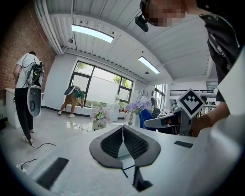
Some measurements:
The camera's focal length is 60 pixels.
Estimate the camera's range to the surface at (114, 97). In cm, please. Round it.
The depth is 279 centimeters.
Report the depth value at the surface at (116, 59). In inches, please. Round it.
98 inches, roughly.
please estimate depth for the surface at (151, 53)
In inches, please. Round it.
I'd say 58 inches.
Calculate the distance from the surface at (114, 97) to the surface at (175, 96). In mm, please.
Roughly 6832 millimeters.
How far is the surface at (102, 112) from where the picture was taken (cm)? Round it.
Around 42 centimeters.
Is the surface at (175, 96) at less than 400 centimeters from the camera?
No
